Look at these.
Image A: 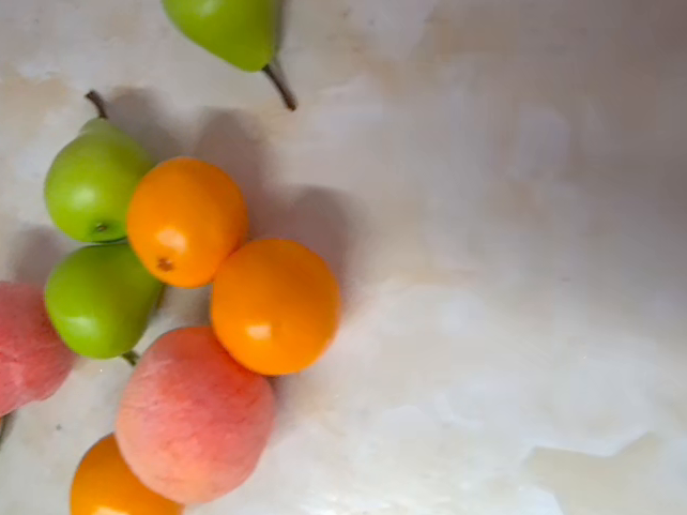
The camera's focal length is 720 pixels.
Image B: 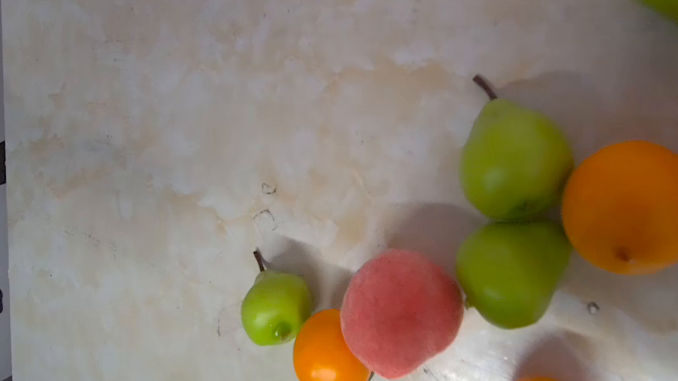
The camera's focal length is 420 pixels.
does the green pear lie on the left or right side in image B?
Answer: Right.
